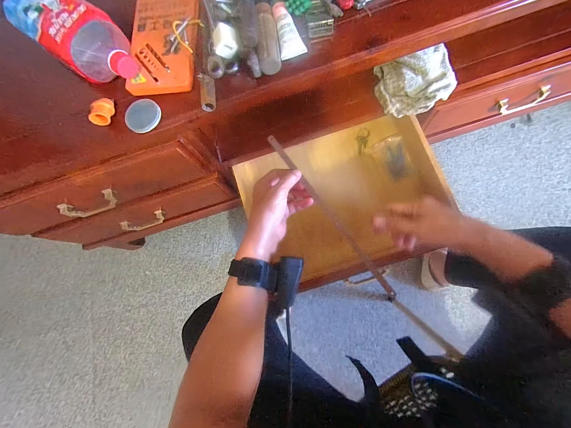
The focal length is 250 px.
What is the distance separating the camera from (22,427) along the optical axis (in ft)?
2.590

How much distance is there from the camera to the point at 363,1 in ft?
1.194

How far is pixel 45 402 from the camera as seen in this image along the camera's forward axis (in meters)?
0.800

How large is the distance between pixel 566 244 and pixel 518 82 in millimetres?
362

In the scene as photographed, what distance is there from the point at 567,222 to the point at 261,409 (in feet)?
3.290

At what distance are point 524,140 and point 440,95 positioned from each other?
0.601 m

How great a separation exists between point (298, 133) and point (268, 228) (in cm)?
31.7

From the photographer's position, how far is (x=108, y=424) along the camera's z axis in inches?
30.40

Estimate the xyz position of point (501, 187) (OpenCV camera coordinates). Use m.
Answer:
(0.694, -0.087, 0.806)

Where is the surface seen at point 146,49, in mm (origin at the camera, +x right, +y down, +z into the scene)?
(-214, -254, 387)

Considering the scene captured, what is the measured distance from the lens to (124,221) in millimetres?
635

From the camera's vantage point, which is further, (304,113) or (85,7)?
(304,113)

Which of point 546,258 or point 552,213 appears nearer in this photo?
point 546,258

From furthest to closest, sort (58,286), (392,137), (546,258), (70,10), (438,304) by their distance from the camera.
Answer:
(58,286) > (438,304) > (392,137) > (70,10) > (546,258)

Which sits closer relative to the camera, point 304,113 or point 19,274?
point 304,113

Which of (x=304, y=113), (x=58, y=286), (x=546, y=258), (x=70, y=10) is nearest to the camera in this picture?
(x=546, y=258)

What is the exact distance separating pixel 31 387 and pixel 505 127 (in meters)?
1.782

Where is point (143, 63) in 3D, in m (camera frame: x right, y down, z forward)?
(-0.216, -0.229, 0.381)

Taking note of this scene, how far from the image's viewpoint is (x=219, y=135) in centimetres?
53.5

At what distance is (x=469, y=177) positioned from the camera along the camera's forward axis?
82.5cm

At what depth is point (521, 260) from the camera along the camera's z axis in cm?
28.6

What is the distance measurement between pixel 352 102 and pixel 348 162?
6.06 inches

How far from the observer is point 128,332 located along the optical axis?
840mm
